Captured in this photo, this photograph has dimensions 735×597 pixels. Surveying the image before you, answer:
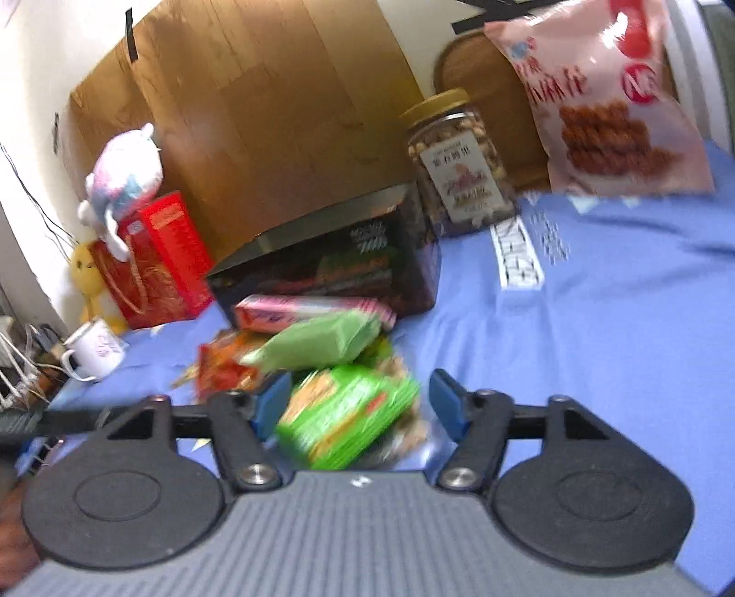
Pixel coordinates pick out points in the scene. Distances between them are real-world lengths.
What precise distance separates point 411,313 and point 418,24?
1.225 feet

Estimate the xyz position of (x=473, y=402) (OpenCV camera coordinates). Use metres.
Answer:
(0.033, 0.031, 0.091)

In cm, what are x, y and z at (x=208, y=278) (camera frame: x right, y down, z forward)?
(-14.3, -1.6, 31.0)

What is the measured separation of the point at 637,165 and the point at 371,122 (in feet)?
1.081

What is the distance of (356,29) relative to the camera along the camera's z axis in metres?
0.342

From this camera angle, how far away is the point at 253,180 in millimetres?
498

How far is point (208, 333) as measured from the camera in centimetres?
39.7

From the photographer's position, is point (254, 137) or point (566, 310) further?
point (254, 137)

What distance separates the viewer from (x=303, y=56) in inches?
14.73

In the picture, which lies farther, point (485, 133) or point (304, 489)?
point (485, 133)

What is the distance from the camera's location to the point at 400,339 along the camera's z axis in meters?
0.246

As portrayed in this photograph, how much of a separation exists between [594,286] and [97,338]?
62.8 centimetres

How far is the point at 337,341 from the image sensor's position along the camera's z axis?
0.660ft

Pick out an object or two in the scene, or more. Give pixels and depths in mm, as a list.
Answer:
- soft white toy [123,179]: 404 mm
- yellow toy [87,275]: 518 mm
- blue cloth [619,294]: 171 mm
- red gift box [169,256]: 474 mm
- big brown board [275,106]: 424 mm
- green packet [348,413]: 159 mm

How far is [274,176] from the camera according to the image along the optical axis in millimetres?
488

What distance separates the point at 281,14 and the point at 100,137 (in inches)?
17.59

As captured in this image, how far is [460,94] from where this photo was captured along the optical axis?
1.028 ft

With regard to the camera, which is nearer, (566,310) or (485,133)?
(566,310)
